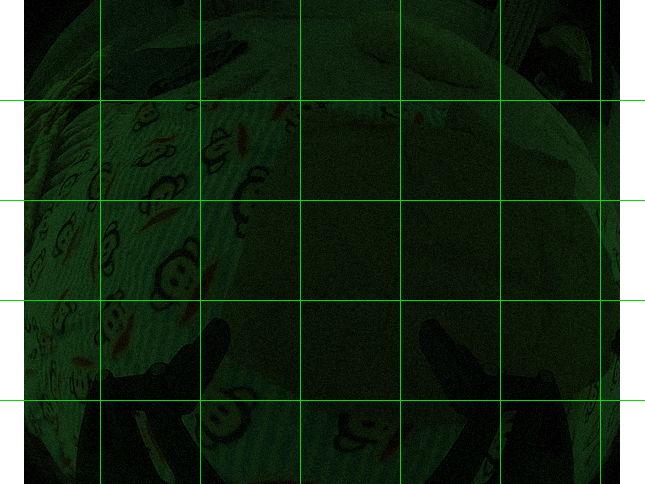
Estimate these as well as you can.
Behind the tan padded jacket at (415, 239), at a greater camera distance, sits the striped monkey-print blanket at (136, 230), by 2in.
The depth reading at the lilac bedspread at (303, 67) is 13in.
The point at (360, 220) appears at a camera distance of 7in.
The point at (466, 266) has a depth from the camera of 6in.
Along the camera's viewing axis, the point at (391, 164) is 7in out.
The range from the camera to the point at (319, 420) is 6in.
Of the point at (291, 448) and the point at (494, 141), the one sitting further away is the point at (494, 141).
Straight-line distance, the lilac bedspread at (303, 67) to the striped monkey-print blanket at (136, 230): 16in.
